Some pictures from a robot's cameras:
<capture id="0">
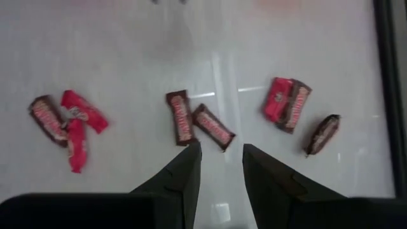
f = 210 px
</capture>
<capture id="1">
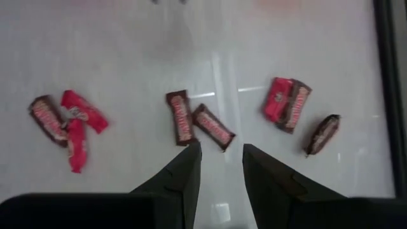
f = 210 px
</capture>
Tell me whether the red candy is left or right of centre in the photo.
left
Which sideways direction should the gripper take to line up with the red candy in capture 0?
left
